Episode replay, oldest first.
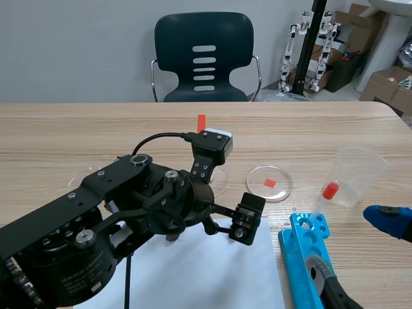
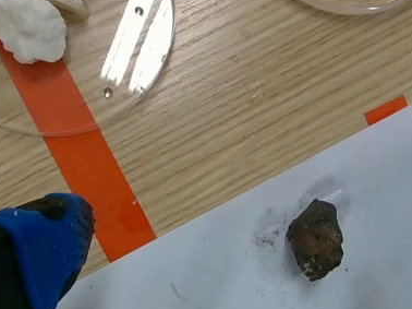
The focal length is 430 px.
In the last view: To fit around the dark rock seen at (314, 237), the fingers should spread 0.019 m.
